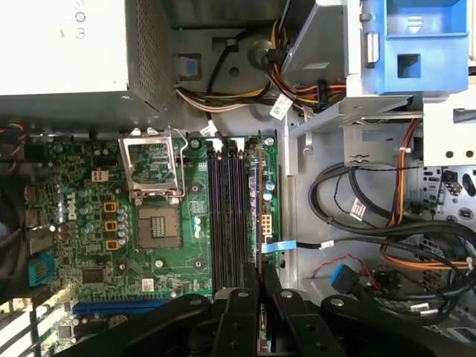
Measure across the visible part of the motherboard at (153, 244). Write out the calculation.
Actual size ≈ 21.6 cm
Edge pixels: (51, 246), (271, 242)
Size in pixels = √((271 - 51)² + (246 - 242)²) = 220 px
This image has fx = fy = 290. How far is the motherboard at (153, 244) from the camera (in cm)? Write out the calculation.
Distance = focal length × actual size / size in pixels = 290 × 21.6 / 220 = 28.5 cm
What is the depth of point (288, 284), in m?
0.305
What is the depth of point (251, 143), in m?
0.283
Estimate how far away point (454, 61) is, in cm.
13.2
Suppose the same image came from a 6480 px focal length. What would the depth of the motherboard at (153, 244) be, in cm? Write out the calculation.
Distance = focal length × actual size / size in pixels = 6480 × 21.6 / 220 = 636.2 cm
